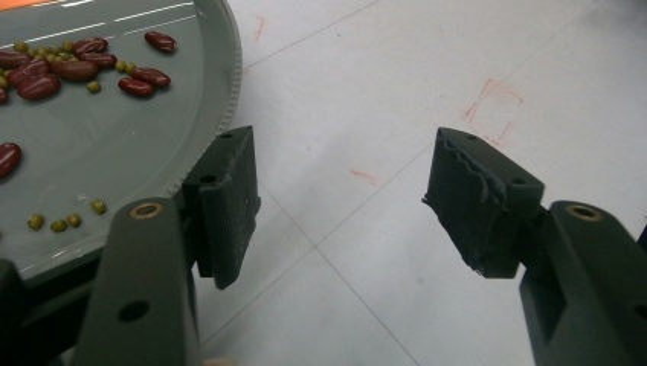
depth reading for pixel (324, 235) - 14 cm
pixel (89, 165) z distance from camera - 13 cm
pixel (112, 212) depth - 13 cm
